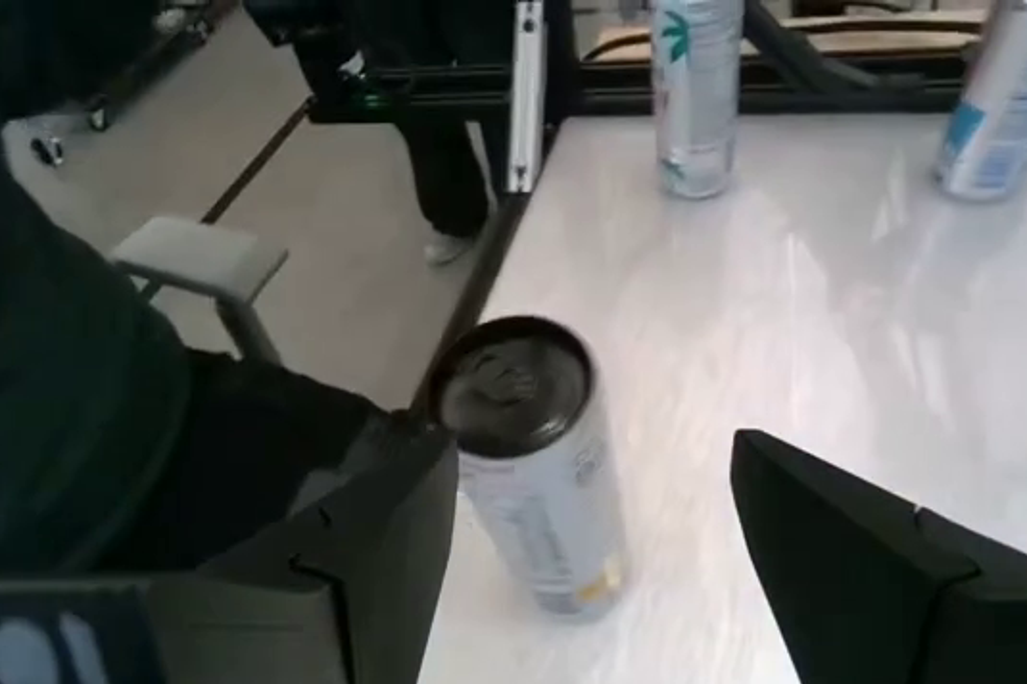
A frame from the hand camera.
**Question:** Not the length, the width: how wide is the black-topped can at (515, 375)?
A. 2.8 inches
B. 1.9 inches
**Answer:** B

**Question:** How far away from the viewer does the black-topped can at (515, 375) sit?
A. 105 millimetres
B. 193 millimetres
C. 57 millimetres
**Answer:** B

